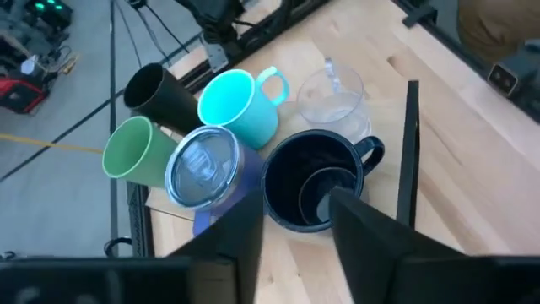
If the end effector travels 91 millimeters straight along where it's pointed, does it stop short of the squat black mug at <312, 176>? Yes.
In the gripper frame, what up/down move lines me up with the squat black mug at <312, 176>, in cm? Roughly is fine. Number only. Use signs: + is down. 8
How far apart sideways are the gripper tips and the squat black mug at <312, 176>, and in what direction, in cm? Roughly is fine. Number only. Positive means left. -4
